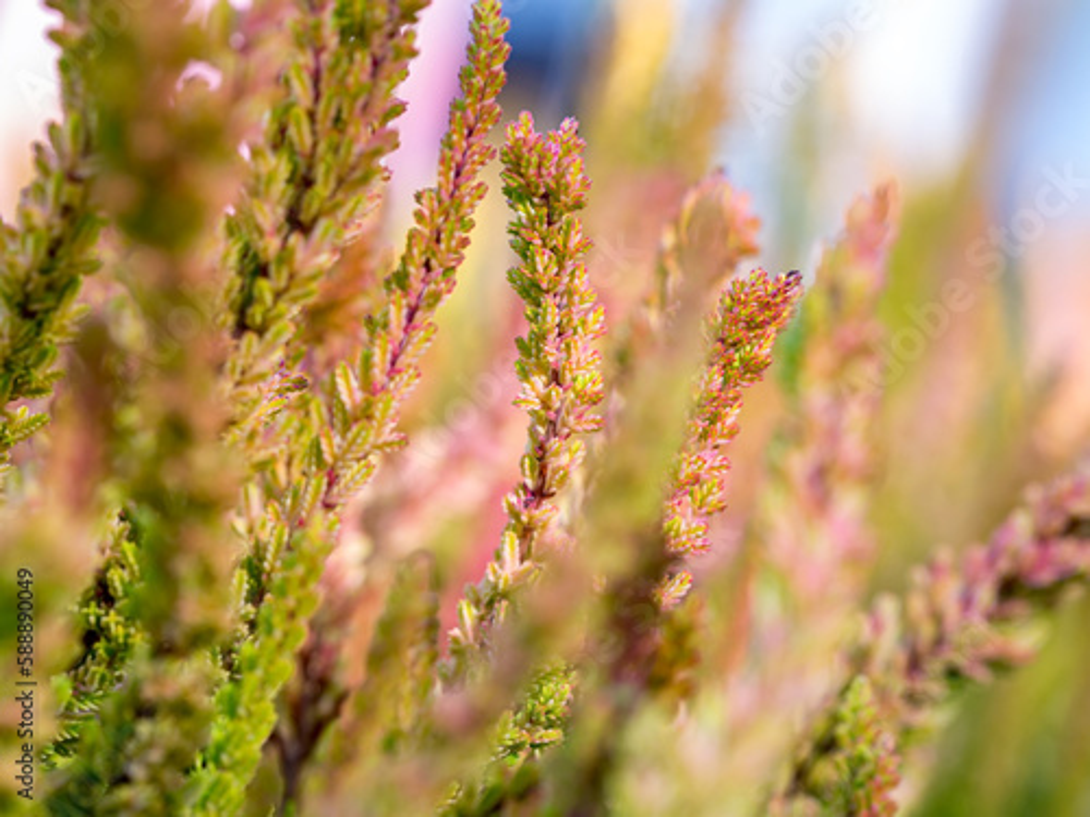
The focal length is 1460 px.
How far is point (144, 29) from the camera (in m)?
0.089
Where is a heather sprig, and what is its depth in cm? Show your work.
Position in the image: (543, 362)
Edges: (456, 676), (565, 123)
Apparent span = √((565 - 456)² + (676 - 123)²) = 564 px
Physical span ≈ 4.5 cm
Depth = focal length × physical span / apparent span = 1460 × 4.5 / 564 = 11.6 cm
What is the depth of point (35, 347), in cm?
10.7
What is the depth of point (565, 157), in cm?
11.4
